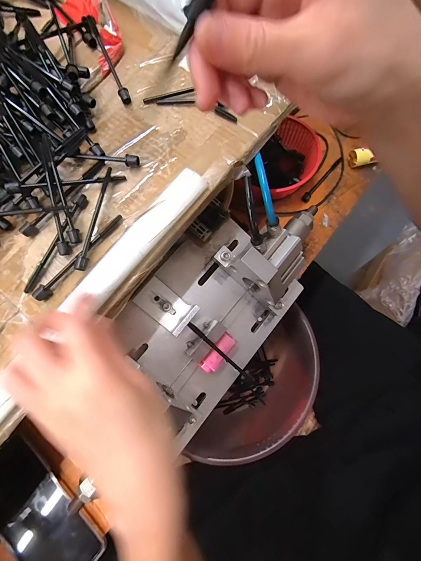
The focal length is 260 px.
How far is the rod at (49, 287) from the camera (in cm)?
23.1
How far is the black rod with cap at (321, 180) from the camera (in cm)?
40.6
